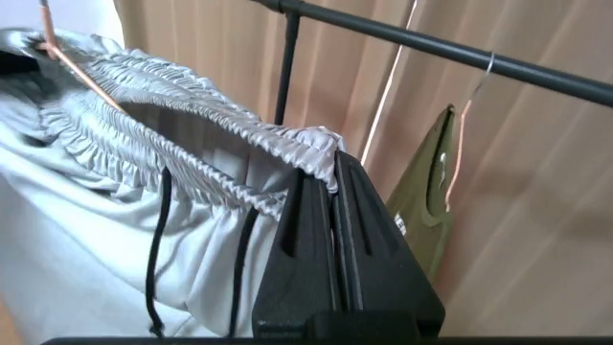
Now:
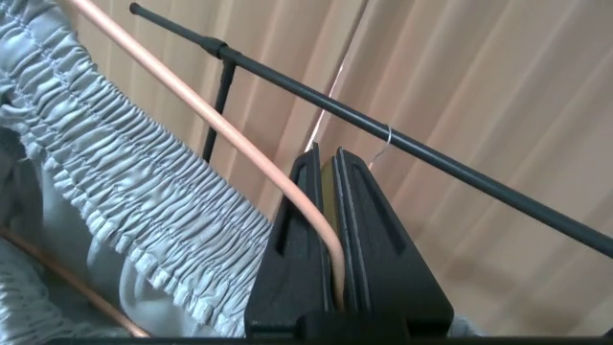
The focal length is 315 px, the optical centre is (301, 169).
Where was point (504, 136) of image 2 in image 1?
out of view
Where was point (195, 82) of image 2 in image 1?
[257, 52]
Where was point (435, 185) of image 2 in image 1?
[542, 127]
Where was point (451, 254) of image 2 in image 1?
[566, 208]
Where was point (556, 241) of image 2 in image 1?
out of view
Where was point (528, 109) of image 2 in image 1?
out of view
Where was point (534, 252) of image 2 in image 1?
out of view
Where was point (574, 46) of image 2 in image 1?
out of view
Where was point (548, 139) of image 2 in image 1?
out of view
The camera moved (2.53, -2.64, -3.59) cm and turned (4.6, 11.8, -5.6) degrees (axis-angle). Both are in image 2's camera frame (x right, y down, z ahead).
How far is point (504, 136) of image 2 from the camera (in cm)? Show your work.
Same point in image 1: out of view, so can't triangulate
Estimated depth ≈ 60.0 cm
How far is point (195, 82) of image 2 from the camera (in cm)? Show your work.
Same point in image 1: (257, 52)
Lens distortion: small
Corrected for the turn = (257, 52) rotated by (-4.6, -11.8, 5.6) degrees = (201, 68)
Shift in y = 68 - 82 = -14 px
Pixels from centre = 68 - 169 = -101 px
Depth = (focal length · move down - pixels from centre · move ahead) / shift = (315 · (-2.64) - (-101) · (-3.59)) / (-14) = (-831.6 - 362.59) / (-14) = -1194.19 / (-14) = 85.3 cm
